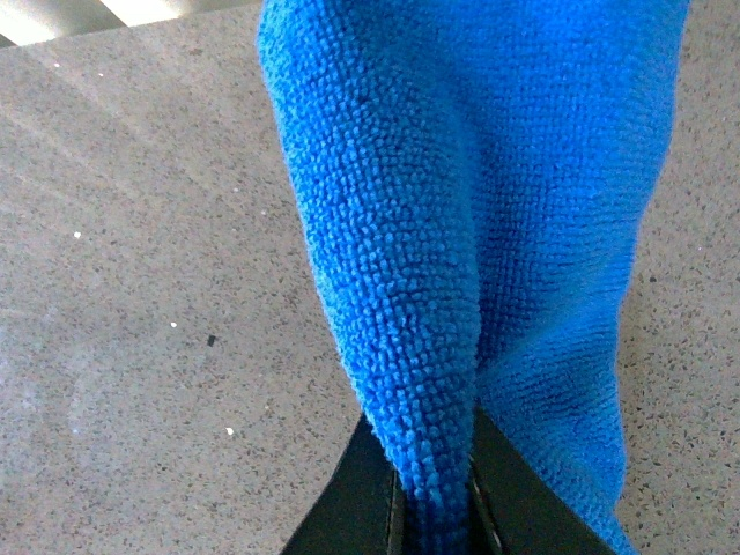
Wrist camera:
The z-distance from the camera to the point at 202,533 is 27.8 cm.
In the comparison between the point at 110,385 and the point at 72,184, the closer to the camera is the point at 110,385.
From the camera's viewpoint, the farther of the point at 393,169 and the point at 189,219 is the point at 189,219.
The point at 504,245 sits 10.5 cm from the camera.
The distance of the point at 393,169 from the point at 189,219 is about 30.8 cm.
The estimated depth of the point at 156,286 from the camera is 33.8 cm.
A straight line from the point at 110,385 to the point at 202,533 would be 12.5 cm long.
